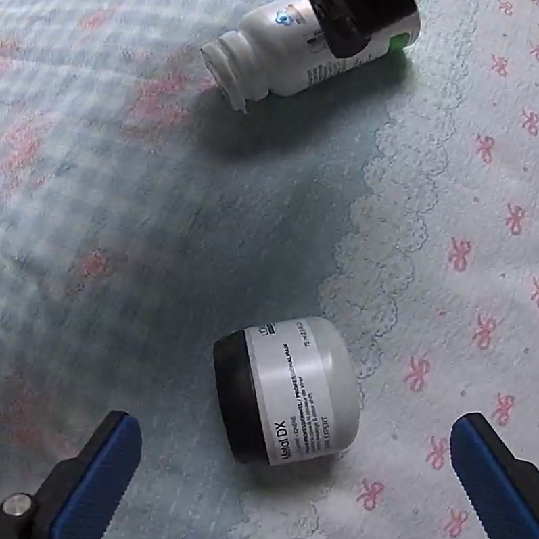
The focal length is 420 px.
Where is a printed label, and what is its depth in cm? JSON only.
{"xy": [293, 391], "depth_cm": 13.6}
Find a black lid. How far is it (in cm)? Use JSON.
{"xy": [237, 400], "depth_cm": 13.8}
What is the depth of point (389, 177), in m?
0.192
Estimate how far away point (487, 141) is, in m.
0.191
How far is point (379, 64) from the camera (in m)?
0.197
